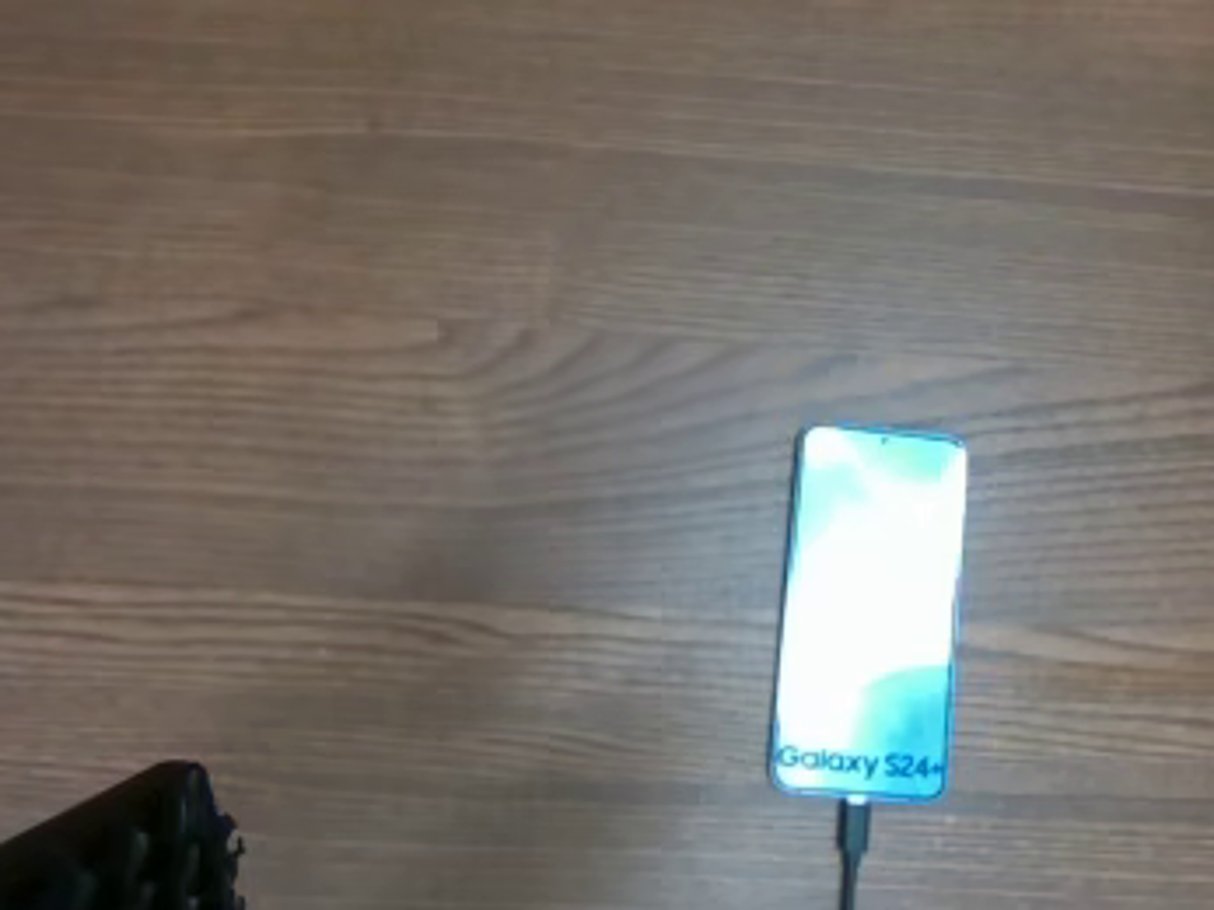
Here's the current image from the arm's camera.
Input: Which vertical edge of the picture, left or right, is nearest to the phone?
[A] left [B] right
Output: B
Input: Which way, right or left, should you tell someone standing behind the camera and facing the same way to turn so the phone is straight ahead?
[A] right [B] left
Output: A
